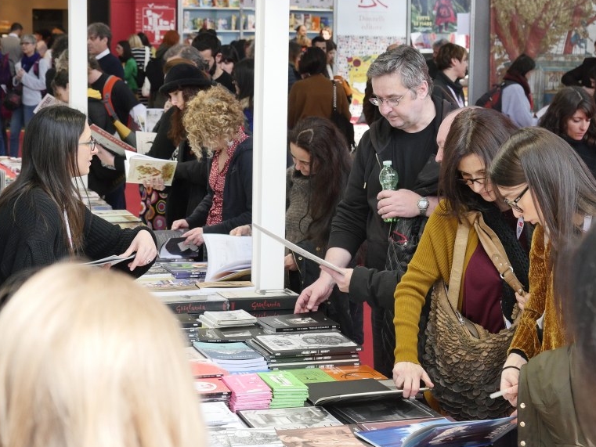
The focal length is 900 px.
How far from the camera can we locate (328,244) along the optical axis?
3.32 meters

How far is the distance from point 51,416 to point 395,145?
2.40m

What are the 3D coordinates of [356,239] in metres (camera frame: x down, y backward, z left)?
(0.06, -3.30, -0.22)

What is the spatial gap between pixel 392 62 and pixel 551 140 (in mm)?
1049

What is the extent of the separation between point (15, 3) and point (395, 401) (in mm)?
21065

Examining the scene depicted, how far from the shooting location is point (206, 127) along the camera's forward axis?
13.6 feet

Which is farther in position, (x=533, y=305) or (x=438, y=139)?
(x=438, y=139)

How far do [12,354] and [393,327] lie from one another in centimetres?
232

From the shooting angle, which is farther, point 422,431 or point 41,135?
point 41,135

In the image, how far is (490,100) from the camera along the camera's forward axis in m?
8.55

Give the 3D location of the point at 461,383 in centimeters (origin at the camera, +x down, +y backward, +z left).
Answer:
(45, -251, -46)

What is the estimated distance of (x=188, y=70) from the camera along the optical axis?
504 cm

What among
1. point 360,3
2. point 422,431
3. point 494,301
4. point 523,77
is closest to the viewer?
point 422,431

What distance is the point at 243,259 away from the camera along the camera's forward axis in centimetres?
370

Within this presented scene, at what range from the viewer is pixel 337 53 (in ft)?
35.0

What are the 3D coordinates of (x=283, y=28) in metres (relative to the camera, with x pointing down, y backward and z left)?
(-0.73, -3.39, 0.05)

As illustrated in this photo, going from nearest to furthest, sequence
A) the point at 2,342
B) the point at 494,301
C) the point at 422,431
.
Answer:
the point at 2,342 → the point at 422,431 → the point at 494,301

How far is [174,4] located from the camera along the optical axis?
15419 mm

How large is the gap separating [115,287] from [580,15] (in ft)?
30.7

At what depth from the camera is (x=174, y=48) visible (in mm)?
6845

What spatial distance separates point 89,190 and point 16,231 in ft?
12.7

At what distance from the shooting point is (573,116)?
505 cm

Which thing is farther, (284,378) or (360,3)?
(360,3)
